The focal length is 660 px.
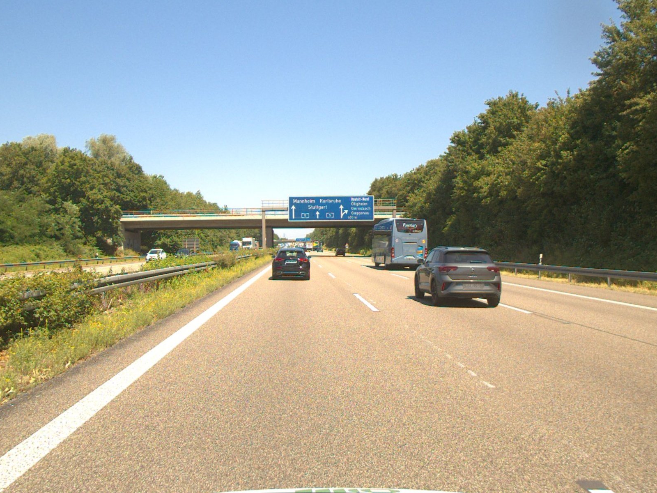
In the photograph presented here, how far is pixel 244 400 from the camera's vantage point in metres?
6.60

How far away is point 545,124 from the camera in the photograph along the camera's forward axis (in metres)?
50.3

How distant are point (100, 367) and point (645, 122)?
31812 mm

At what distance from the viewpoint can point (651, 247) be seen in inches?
1284

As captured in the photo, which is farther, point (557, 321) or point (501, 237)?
point (501, 237)

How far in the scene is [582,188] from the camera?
4003 cm

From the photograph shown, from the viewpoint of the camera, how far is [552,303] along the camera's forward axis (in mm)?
18963

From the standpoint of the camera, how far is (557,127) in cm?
4475

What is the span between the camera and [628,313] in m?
16.3

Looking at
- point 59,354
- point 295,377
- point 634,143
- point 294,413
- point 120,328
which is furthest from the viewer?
point 634,143

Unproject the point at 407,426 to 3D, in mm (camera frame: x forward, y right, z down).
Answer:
(5736, 682, 1478)

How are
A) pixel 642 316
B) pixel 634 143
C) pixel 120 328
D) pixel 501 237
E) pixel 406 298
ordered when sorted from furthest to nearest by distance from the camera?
1. pixel 501 237
2. pixel 634 143
3. pixel 406 298
4. pixel 642 316
5. pixel 120 328

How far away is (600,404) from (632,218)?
1283 inches

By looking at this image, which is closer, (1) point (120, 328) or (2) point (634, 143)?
(1) point (120, 328)

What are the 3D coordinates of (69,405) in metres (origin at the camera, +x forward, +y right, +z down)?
(6.32, -2.49, 1.45)

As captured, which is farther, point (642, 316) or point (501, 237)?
point (501, 237)

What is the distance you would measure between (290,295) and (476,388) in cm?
1380

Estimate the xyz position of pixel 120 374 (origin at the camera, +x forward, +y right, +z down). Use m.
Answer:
(7.91, -2.49, 1.46)

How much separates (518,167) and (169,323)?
4000cm

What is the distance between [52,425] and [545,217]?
4621 centimetres

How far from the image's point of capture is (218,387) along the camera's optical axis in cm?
724

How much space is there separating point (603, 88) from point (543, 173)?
6.70 meters

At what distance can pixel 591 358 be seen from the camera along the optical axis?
945 centimetres
